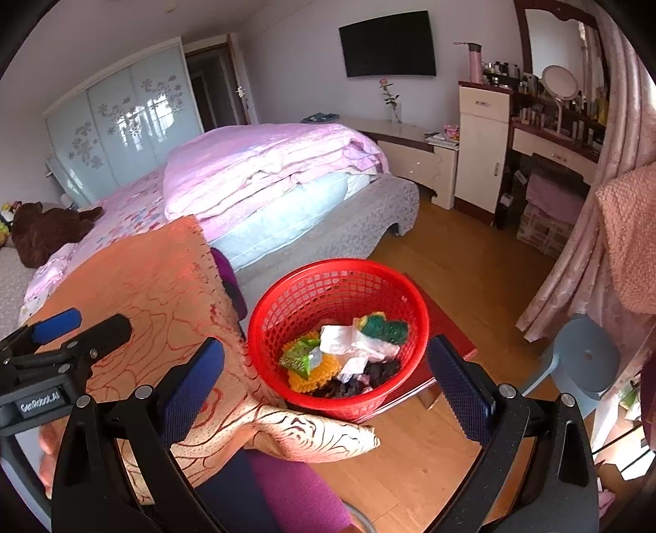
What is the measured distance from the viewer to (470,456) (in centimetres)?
49.4

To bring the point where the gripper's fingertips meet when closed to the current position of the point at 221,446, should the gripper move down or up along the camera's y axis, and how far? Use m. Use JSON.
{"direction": "down", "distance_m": 0.112}

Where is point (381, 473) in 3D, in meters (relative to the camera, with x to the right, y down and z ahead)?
(0.157, 0.572, 0.527)

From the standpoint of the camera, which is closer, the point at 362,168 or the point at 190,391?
the point at 190,391

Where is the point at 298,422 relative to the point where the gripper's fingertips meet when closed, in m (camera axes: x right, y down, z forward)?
(-0.027, 0.108, 0.077)

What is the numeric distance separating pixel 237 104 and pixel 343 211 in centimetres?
351.2

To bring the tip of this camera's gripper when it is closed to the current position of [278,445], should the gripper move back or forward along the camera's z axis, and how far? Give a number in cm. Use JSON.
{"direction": "forward", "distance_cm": 7.7}

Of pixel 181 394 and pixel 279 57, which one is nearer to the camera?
pixel 181 394

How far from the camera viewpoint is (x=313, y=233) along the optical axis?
929 mm

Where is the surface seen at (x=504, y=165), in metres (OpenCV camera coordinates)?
(0.904, -0.532, 0.965)

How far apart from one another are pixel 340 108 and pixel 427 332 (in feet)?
8.472

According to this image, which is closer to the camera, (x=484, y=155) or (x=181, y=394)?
(x=181, y=394)

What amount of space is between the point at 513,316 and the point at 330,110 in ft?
8.307

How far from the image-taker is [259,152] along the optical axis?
81.0cm

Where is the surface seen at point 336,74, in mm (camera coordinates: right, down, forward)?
(103, -1896, 1914)

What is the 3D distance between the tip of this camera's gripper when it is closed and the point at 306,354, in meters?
0.165

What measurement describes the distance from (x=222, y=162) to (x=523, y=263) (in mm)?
1408

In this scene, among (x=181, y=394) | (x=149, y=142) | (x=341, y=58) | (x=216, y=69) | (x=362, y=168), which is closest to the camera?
(x=181, y=394)

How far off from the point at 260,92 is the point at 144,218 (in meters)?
3.407

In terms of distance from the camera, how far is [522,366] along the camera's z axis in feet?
2.079

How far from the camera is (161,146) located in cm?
269.0

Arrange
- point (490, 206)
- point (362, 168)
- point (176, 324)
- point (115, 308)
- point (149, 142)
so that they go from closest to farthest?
point (176, 324) < point (115, 308) < point (362, 168) < point (490, 206) < point (149, 142)

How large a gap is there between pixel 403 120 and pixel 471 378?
2.121 metres

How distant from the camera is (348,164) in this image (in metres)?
0.971

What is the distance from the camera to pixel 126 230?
0.853 metres

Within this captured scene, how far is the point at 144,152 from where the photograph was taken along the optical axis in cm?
257.1

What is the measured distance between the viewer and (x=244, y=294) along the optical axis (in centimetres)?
79.3
